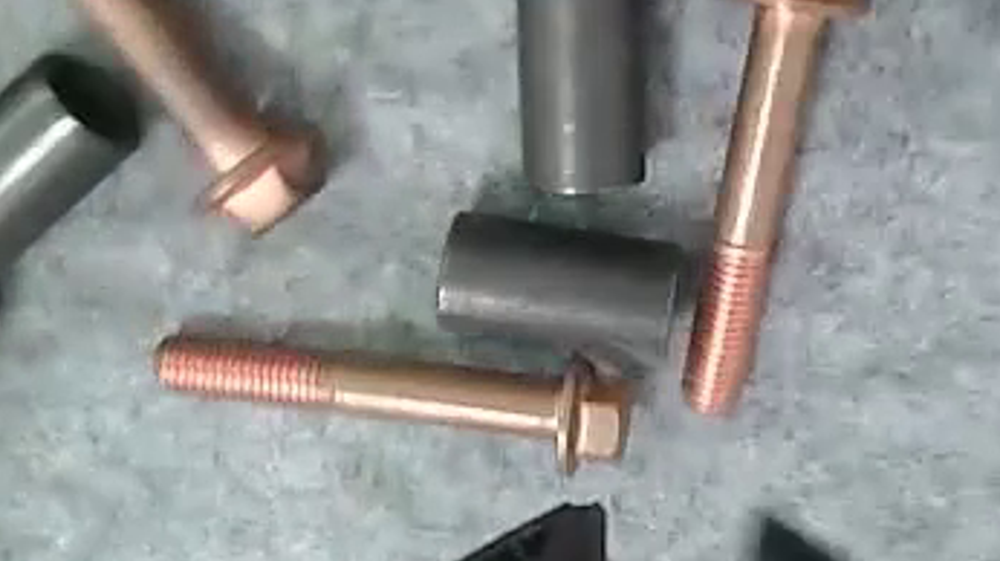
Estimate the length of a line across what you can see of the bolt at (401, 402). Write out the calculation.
Physical size ≈ 7.3 cm
Endpoints: (160, 383), (624, 420)
Size in the image = √((624 - 160)² + (420 - 383)²) = 465 px
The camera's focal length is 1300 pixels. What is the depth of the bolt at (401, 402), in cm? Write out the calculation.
Distance = focal length × physical size / size in the image = 1300 × 7.3 / 465 = 20.4 cm
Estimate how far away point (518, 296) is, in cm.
18.9
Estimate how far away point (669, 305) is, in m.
0.188
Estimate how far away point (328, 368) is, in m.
0.205
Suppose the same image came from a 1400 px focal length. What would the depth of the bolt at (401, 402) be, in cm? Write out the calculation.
Distance = focal length × physical size / size in the image = 1400 × 7.3 / 465 = 22.0 cm
